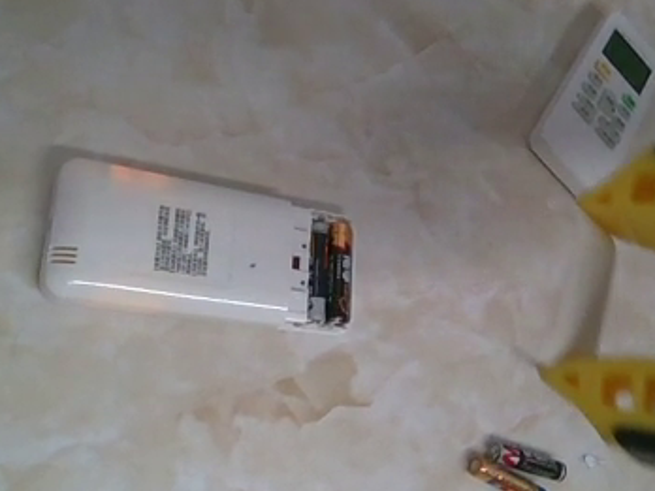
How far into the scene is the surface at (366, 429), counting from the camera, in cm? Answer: The camera is 32.2 cm from the surface at (366, 429).
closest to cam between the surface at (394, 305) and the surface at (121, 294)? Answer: the surface at (121, 294)
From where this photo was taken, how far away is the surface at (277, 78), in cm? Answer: Estimated at 34.4 cm.
